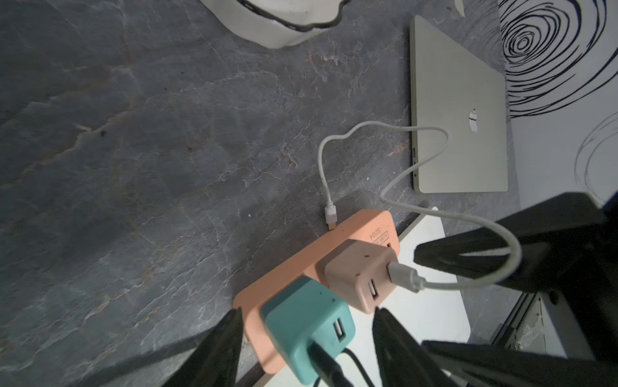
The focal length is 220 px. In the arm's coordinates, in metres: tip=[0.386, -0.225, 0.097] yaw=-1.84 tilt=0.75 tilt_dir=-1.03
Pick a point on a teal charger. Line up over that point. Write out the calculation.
Teal charger: at (301, 331)
Going straight down, the gripper lands at: (246, 269)
Error right in the picture ≈ 0.006 m
Error up in the picture ≈ -0.015 m
Picture right, in the arm's axes = (cos(yaw), sin(yaw)) = (cos(-1.84), sin(-1.84)) = (-0.266, -0.964)
Picture up, in the arm's axes = (-sin(yaw), cos(yaw)) = (0.964, -0.266)
Move = error right × picture right + error up × picture up = 0.006 × (-0.266, -0.964) + (-0.015) × (0.964, -0.266) = (-0.016, -0.002) m
Target = tip + move = (0.386, -0.225) + (-0.016, -0.002) = (0.370, -0.227) m
Length of the move = √((-0.016)² + (-0.002)²) = 0.016 m
Already lined up (within 0.02 m)? 0.016 < 0.02, so yes
